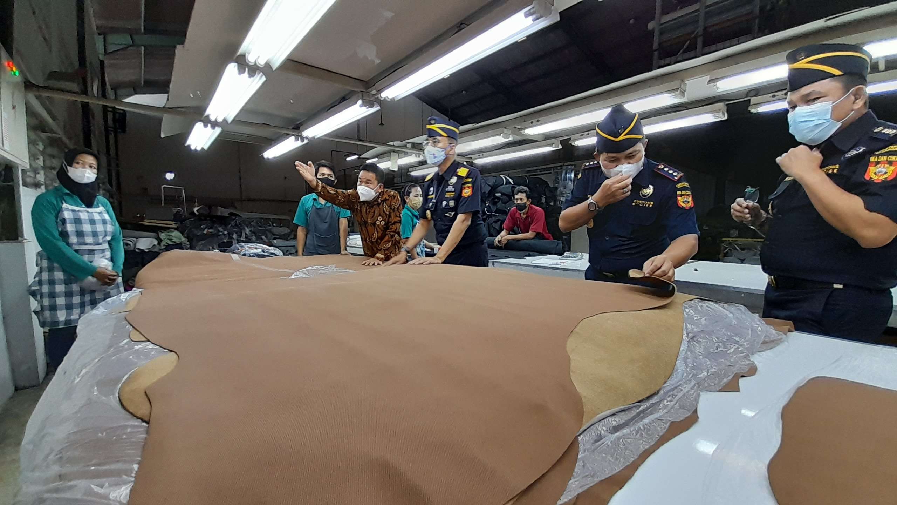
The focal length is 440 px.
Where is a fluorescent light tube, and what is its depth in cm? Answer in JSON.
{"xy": [470, 52], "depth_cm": 202.6}
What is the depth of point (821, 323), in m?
0.979
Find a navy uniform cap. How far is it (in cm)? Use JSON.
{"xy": [825, 63], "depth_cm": 99.5}
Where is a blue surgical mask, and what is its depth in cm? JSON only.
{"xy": [814, 122], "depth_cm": 103.0}
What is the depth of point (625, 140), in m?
1.296
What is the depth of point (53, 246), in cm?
159.4
